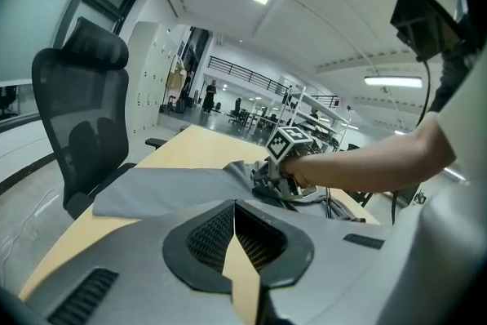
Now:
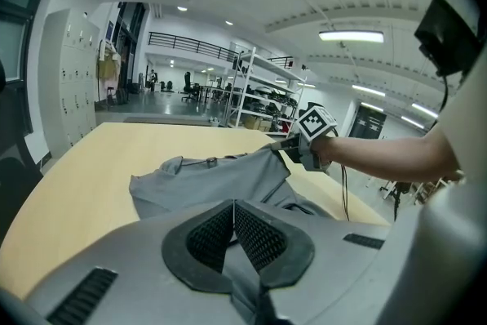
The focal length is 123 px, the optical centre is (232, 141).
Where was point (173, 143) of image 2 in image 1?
[248, 152]
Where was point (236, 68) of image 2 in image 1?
[286, 102]
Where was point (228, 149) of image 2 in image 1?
hidden
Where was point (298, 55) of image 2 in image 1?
[344, 95]
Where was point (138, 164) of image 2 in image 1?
[233, 157]
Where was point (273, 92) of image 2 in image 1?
[317, 130]
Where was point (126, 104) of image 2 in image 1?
[183, 113]
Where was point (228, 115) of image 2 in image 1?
hidden
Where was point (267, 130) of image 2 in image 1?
hidden
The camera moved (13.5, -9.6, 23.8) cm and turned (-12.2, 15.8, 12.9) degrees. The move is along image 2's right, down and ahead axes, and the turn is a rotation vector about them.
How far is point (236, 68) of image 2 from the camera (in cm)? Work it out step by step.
Same point in image 1: (286, 102)
Lens distortion: too large to triangulate
Depth by eye ≈ 264.5 cm
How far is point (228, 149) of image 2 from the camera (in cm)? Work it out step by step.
Same point in image 1: hidden, so can't triangulate
Depth by eye ≈ 53.1 cm
